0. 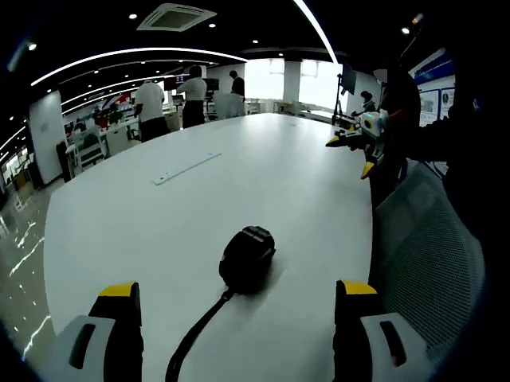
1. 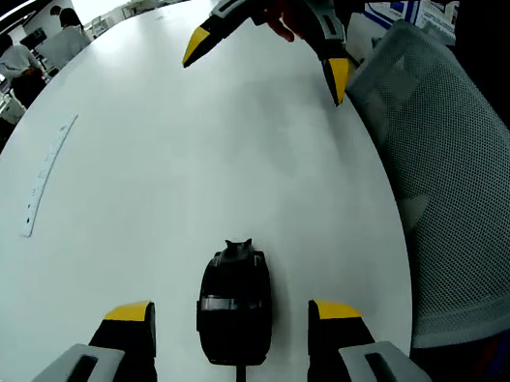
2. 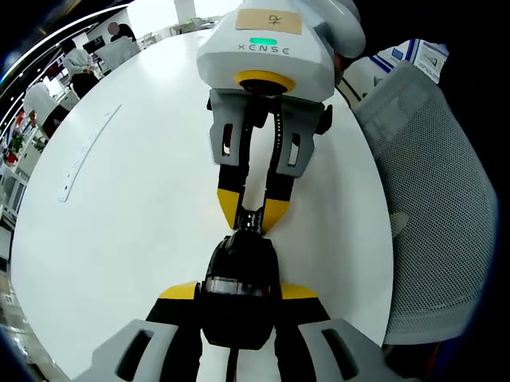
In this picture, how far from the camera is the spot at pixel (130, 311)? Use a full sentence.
In camera coordinates, the spot at pixel (130, 311) has a depth of 5.3 inches.

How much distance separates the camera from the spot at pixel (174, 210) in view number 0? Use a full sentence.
From where the picture was taken, the spot at pixel (174, 210) in view number 0 is about 14.4 inches away.

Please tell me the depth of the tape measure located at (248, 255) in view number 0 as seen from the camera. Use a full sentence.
Relative to the camera, the tape measure located at (248, 255) in view number 0 sits at a depth of 7.5 inches.

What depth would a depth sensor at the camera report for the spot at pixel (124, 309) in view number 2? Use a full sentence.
Along the camera's viewing axis, the spot at pixel (124, 309) in view number 2 is 5.3 inches out.

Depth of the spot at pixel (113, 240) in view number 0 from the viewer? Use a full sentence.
The depth of the spot at pixel (113, 240) in view number 0 is 11.0 inches.

